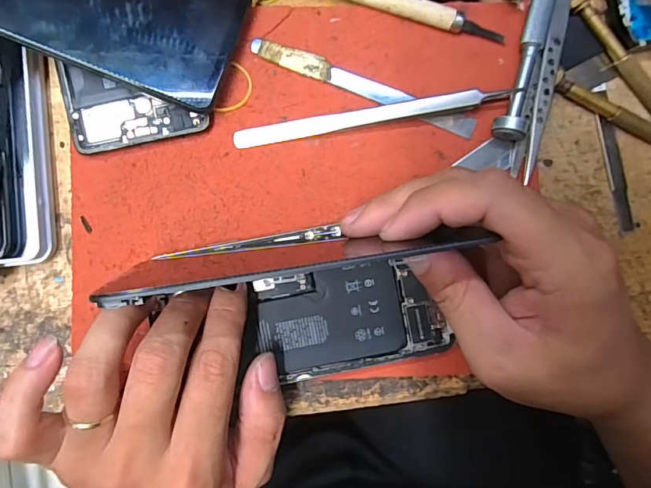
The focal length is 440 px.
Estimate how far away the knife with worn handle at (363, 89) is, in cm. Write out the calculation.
Edges: (251, 42), (474, 128)
Real span ≈ 13.1 cm
Span in the image = √((474 - 251)² + (128 - 42)²) = 239 px
Depth = focal length × real span / span in the image = 440 × 13.1 / 239 = 24.1 cm
